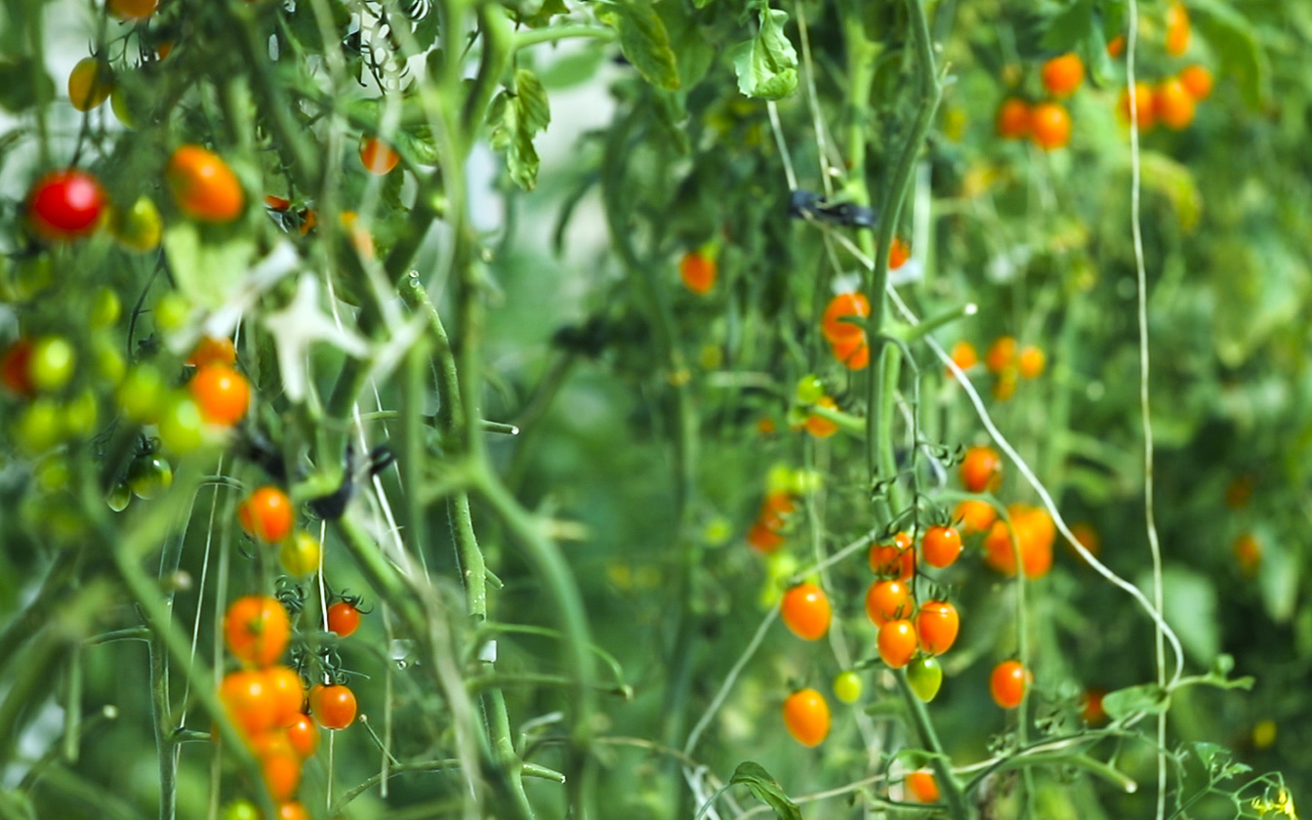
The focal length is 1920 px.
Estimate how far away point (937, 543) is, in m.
0.95
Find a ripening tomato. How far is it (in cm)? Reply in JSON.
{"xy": [205, 185], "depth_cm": 67.4}
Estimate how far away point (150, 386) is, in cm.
66.7
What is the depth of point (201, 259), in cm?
69.1
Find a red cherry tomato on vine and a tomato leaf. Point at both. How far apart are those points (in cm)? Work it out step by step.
Red cherry tomato on vine: at (65, 205), depth ~ 66.7 cm
Tomato leaf: at (519, 126), depth ~ 89.8 cm
Offset across the image ~ 15.4 cm
Depth offset = 89.8 - 66.7 = 23.1 cm
Total distance = sqrt(offset across the image**2 + depth offset**2) = sqrt(15.4**2 + 23.1**2) = 27.8 cm
